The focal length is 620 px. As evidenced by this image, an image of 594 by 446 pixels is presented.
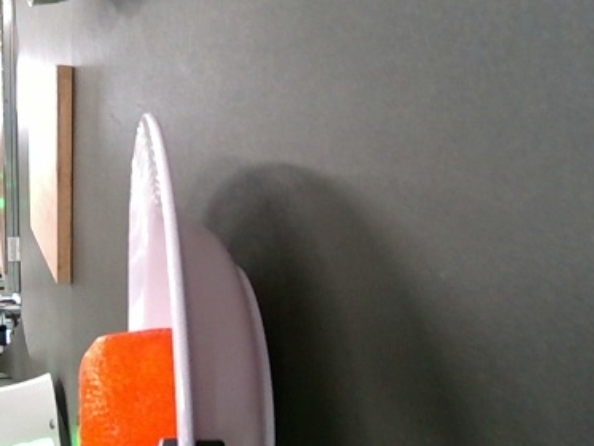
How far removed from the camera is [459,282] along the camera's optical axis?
0.15 metres

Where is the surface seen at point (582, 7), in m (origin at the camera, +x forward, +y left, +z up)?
(0.123, -0.052, 0.040)

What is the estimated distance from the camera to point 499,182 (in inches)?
5.48

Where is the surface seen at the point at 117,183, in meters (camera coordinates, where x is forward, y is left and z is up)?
(0.453, 0.135, 0.029)

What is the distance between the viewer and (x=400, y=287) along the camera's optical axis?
0.17 metres

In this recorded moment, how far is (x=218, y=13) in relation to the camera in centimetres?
27.7

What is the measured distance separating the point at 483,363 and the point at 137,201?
0.18 metres

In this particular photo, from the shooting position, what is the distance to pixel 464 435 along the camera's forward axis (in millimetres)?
147

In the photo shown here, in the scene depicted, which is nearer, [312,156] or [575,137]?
[575,137]

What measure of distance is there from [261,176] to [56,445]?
62.0cm

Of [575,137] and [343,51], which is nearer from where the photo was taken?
[575,137]

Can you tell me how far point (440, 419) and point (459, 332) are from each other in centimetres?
2.4

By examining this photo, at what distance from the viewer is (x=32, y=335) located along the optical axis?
104.2 cm

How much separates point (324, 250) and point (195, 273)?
0.05m

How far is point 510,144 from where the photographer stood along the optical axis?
13.7 centimetres

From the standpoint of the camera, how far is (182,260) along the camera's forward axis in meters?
0.17

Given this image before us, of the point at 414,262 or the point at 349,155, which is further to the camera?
the point at 349,155
